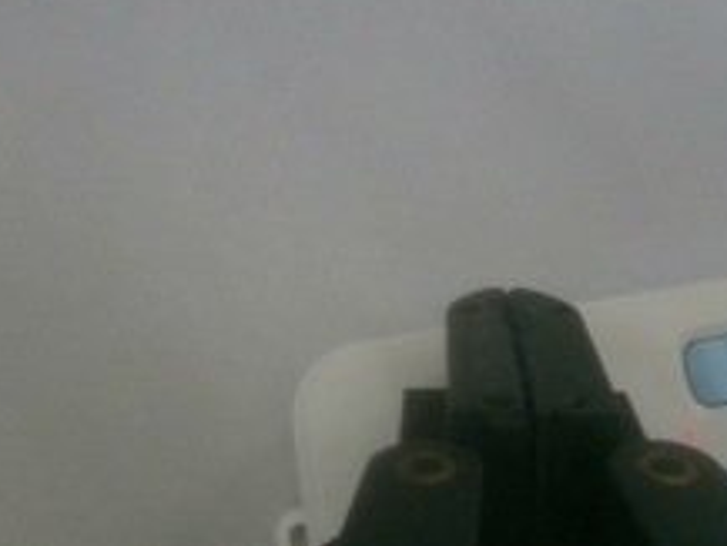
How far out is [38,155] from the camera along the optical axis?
0.17m

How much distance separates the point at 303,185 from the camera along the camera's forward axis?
0.530ft

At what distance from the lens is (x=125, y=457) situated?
0.15 metres

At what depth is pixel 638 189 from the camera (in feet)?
0.52

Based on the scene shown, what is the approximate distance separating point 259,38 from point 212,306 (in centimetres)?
6.4

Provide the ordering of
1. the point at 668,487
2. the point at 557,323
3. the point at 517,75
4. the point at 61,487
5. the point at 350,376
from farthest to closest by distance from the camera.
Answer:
the point at 517,75 → the point at 61,487 → the point at 350,376 → the point at 557,323 → the point at 668,487

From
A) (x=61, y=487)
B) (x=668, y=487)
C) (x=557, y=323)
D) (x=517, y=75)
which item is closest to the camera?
(x=668, y=487)

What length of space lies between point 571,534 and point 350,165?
0.10m

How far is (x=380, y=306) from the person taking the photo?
6.01 inches

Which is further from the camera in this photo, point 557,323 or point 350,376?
point 350,376

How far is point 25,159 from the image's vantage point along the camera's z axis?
0.17 meters

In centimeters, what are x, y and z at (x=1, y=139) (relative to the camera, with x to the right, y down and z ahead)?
(-7.8, -2.9, 16.9)

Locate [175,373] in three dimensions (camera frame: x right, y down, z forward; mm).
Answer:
(-37, 20, 151)

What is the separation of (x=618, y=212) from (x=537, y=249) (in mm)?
20

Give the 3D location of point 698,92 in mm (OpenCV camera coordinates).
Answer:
(78, -42, 163)

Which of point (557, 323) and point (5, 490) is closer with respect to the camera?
point (557, 323)

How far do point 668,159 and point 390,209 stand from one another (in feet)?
0.21

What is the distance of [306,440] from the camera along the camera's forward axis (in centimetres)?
11.8

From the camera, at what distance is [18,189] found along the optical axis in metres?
0.17

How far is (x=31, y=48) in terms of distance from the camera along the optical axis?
17.5cm

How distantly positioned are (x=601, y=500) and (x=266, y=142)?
0.12m

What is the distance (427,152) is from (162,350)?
70 millimetres
